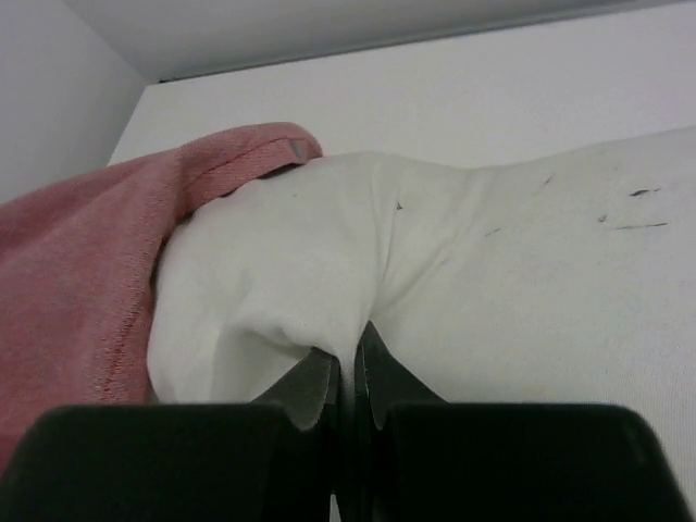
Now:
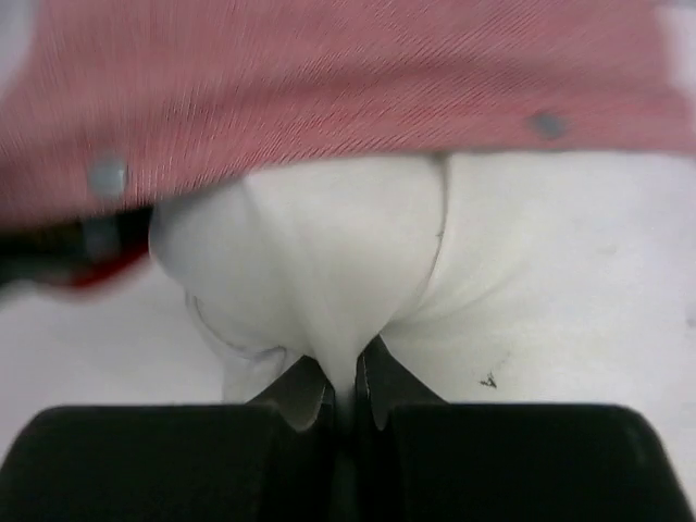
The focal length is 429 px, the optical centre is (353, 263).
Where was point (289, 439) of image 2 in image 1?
on the gripper
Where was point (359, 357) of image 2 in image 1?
on the gripper
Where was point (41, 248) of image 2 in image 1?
moved
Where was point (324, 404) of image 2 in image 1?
on the gripper
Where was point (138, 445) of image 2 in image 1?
on the gripper
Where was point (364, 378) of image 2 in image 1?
on the gripper
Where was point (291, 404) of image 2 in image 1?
on the gripper
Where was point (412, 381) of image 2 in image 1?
on the gripper
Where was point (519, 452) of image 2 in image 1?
on the gripper
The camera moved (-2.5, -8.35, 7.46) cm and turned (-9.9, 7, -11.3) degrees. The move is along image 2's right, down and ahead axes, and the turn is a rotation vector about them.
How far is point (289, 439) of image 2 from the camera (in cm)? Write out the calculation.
In image 1: it moves with the camera, so can't triangulate
Depth by eye ≈ 4.4 cm
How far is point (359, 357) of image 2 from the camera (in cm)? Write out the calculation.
In image 1: it moves with the camera, so can't triangulate
Depth by eye ≈ 10.6 cm
